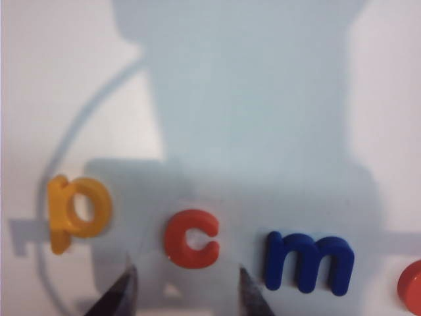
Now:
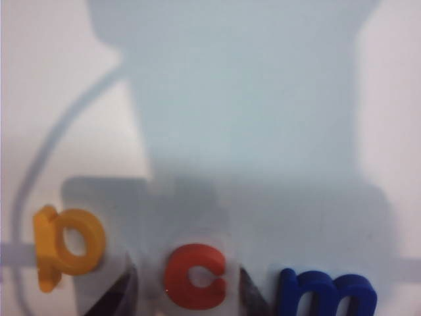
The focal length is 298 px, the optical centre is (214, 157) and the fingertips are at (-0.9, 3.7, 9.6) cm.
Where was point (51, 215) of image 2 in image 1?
[64, 183]
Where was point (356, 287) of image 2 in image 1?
[335, 247]
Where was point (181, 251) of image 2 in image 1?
[179, 216]
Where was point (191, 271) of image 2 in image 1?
[188, 233]
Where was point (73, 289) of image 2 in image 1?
[81, 250]
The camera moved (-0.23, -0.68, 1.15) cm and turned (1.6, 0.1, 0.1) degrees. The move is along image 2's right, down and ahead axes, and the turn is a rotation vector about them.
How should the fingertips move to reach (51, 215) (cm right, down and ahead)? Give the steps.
Match in image 1: (64, 183)
Lens distortion: small
Corrected for the turn = (64, 183) rotated by (-1.6, -0.1, -0.1) degrees = (63, 192)
Parallax in y = 192 - 215 = -23 px
Pixels from centre = 192 - 157 = 35 px
Depth = (focal length * move down - pixels from centre * move ahead) / parallax = (298 * (-0.68) - 35 * 1.15) / (-23) = (-202.64 - 40.25) / (-23) = -242.89 / (-23) = 10.6 cm
Right of the camera = (x - centre x) * depth / focal length = (51 - 214) * 10.6 / 298 = -5.8 cm
Down from the camera = (y - centre y) * depth / focal length = (215 - 157) * 10.6 / 298 = 2.1 cm
Offset = (right, down, depth) - fingertips = (-5.8, 2.1, 10.6) - (-0.9, 3.7, 9.6) = (-4.9, -1.6, 1.0) cm
Between the fingers? no
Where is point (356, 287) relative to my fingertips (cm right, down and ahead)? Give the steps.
Match in image 1: (335, 247)
Lens distortion: small
Corrected for the turn = (335, 247) rotated by (-1.6, -0.1, -0.1) degrees = (336, 256)
Parallax in y = 256 - 287 = -31 px
Pixels from centre = 256 - 157 = 99 px
Depth = (focal length * move down - pixels from centre * move ahead) / parallax = (298 * (-0.68) - 99 * 1.15) / (-31) = (-202.64 - 113.85) / (-31) = -316.49 / (-31) = 10.2 cm
Right of the camera = (x - centre x) * depth / focal length = (356 - 214) * 10.2 / 298 = 4.9 cm
Down from the camera = (y - centre y) * depth / focal length = (287 - 157) * 10.2 / 298 = 4.4 cm
Offset = (right, down, depth) - fingertips = (4.9, 4.4, 10.2) - (-0.9, 3.7, 9.6) = (5.8, 0.7, 0.6) cm
Between the fingers? no
